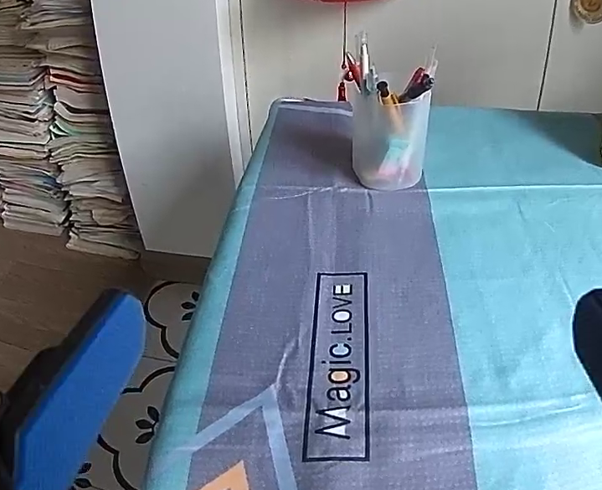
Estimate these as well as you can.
Prompt: How far from the camera would you say the spot at pixel <259, 465> is, in cm?
Response: Roughly 28.9 centimetres from the viewpoint.

Prompt: How far would I have to move to get from the spot at pixel <416, 330> to the spot at pixel <259, 465> in a straight line, in cm?
Response: roughly 14.9 centimetres

Prompt: At what distance from the camera does the spot at pixel <416, 330> appear, in cm?
Response: Depth: 36.2 centimetres.

Prompt: distance from camera to the spot at pixel <406, 482>, in cm?
Response: Somewhere near 27.5 centimetres.

Prompt: does the spot at pixel <559, 73> sit closer to the lens than the spot at pixel <464, 124> does
Answer yes or no.
Response: No.

Prompt: Which of these two is further from the camera: the spot at pixel <251, 340>, the spot at pixel <430, 467>?
Response: The spot at pixel <251, 340> lies farther out.

Prompt: Say how far the spot at pixel <251, 340> is from the spot at pixel <406, 482>. Report lengths in cm.
Response: 14.6 centimetres or so.

